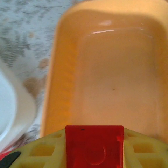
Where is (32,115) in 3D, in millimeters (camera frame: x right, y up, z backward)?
(-86, -53, -236)

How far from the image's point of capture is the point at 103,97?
0.716ft

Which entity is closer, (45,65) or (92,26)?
(92,26)

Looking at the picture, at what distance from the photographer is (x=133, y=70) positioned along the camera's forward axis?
215mm

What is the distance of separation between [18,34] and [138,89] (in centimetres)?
28.2

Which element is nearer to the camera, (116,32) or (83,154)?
(83,154)

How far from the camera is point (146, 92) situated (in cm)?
20.2

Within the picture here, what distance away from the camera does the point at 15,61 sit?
0.296 metres

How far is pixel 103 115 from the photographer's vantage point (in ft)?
0.693

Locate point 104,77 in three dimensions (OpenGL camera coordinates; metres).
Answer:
(0.034, 0.011, -0.226)

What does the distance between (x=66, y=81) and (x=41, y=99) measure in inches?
2.77

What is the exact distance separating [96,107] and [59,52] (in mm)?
102

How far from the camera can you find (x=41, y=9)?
0.314 metres

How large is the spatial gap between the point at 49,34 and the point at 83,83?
135 millimetres

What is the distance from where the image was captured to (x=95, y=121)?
213mm

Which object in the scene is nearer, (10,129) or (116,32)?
(10,129)

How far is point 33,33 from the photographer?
30.1 cm

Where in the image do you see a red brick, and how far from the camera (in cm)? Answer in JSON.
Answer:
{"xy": [94, 143], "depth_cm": 6.2}
